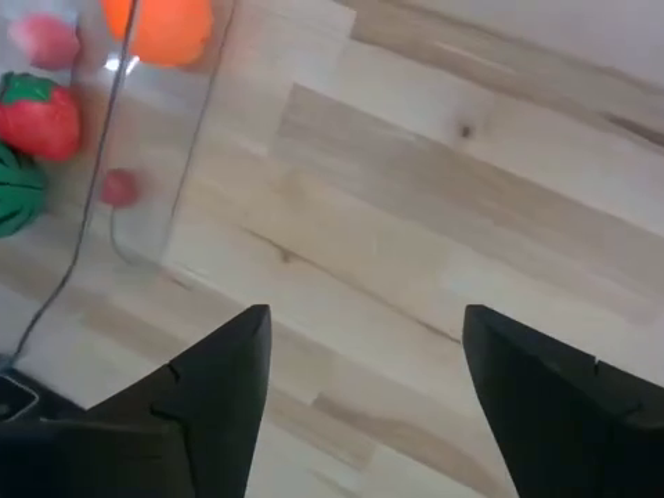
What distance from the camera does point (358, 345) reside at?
0.268 meters

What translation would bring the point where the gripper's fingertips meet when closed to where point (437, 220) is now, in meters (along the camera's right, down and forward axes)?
(0.045, -0.033, 0.128)

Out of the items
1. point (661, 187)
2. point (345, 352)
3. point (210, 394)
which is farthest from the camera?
point (345, 352)

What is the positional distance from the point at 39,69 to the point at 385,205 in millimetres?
230

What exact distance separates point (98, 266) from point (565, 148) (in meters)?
0.290

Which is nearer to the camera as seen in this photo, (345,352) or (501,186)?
(501,186)

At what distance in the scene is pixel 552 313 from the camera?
23.4cm

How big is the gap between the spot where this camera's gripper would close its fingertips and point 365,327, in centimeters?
15.7

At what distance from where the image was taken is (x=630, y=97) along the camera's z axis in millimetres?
201

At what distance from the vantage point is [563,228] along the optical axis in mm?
223

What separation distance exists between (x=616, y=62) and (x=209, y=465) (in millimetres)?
231

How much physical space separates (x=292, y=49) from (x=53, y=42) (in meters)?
0.132

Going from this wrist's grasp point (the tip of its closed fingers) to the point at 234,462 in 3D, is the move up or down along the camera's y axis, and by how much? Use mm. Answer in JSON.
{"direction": "down", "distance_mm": 19}

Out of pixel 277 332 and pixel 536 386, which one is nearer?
pixel 536 386

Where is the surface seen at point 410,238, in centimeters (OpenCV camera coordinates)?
(4.3, -0.6, 24.4)

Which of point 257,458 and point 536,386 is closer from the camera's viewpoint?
point 536,386

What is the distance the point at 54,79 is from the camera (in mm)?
274

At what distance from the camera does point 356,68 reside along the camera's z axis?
0.751ft

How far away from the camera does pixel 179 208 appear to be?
0.275 meters

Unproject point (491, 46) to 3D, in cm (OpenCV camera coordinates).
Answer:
(7.6, -9.6, 21.1)

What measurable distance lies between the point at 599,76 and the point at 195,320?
263 mm

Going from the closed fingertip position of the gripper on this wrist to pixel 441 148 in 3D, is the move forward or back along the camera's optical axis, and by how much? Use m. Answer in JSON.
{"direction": "forward", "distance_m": 0.119}

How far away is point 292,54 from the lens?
0.235 meters

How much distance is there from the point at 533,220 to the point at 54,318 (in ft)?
1.070

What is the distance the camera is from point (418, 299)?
251 millimetres

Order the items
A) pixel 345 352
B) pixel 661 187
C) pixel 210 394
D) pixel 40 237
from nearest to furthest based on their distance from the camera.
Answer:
pixel 210 394 < pixel 661 187 < pixel 345 352 < pixel 40 237

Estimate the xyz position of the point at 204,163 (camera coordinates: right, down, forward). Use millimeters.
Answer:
(-75, -50, 263)
